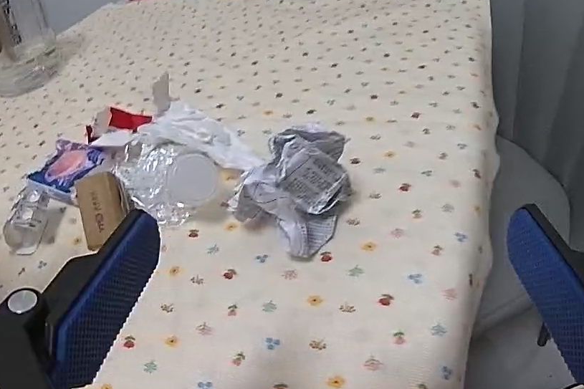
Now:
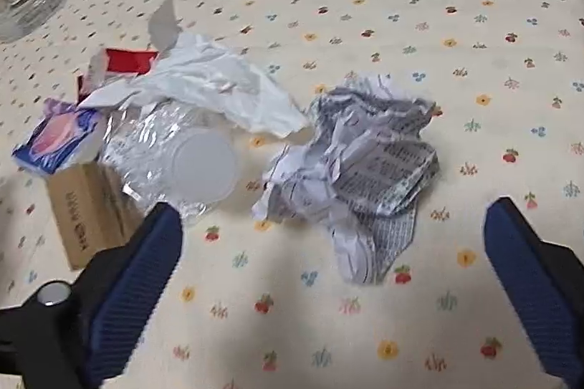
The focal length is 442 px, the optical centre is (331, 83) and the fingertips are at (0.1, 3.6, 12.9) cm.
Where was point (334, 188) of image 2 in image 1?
[281, 187]
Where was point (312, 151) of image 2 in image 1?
[267, 169]
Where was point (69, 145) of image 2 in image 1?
[80, 171]
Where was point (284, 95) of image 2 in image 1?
[248, 148]
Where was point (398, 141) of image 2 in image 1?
[322, 157]
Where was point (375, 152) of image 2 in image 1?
[308, 164]
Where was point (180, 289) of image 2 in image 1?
[167, 268]
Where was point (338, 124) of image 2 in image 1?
[285, 147]
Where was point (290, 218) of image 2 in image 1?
[250, 220]
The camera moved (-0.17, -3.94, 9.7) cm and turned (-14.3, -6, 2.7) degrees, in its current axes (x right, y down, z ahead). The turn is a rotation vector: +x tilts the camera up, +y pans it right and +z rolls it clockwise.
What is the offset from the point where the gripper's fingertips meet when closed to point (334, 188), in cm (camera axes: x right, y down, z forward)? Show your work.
In image 1: (281, 187)
Lens distortion: small
Corrected for the turn = (281, 187) rotated by (14.3, 6, -2.7) degrees = (331, 76)
Disparity in y = 76 - 188 = -112 px
Pixels from centre = 76 - 83 = -7 px
Depth = (focal length × move down - pixels from centre × move ahead) / disparity = (442 × (-3.94) - (-7) × 9.7) / (-112) = (-1741.48 - (-67.9)) / (-112) = -1673.58 / (-112) = 14.9 cm
Right of the camera = (x - centre x) × depth / focal length = (334 - 331) × 14.9 / 442 = 0.1 cm
Down from the camera = (y - centre y) × depth / focal length = (188 - 83) × 14.9 / 442 = 3.5 cm
From the fingertips = (right, down, depth) - fingertips = (0.1, 3.5, 14.9) - (0.1, 3.6, 12.9) = (0.0, -0.1, 2.0) cm
Between the fingers? no
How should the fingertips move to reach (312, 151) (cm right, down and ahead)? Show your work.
In image 1: (267, 169)
Lens distortion: small
Corrected for the turn = (267, 169) rotated by (14.3, 6, -2.7) degrees = (316, 59)
Disparity in y = 59 - 151 = -92 px
Pixels from centre = 59 - 83 = -24 px
Depth = (focal length × move down - pixels from centre × move ahead) / disparity = (442 × (-3.94) - (-24) × 9.7) / (-92) = (-1741.48 - (-232.8)) / (-92) = -1508.68 / (-92) = 16.4 cm
Right of the camera = (x - centre x) × depth / focal length = (312 - 331) × 16.4 / 442 = -0.7 cm
Down from the camera = (y - centre y) × depth / focal length = (151 - 83) × 16.4 / 442 = 2.5 cm
From the fingertips = (right, down, depth) - fingertips = (-0.7, 2.5, 16.4) - (0.1, 3.6, 12.9) = (-0.8, -1.1, 3.5) cm
Between the fingers? no
